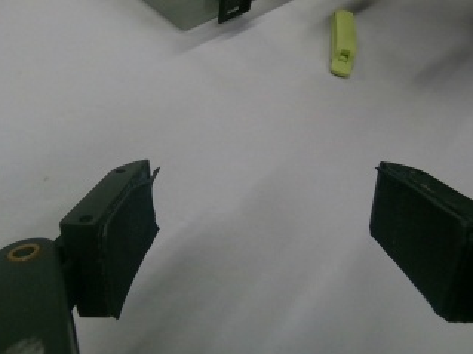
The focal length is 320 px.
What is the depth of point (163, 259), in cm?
12.7
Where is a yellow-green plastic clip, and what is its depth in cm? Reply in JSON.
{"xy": [344, 30], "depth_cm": 21.7}
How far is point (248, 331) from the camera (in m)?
0.12
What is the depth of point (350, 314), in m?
0.13
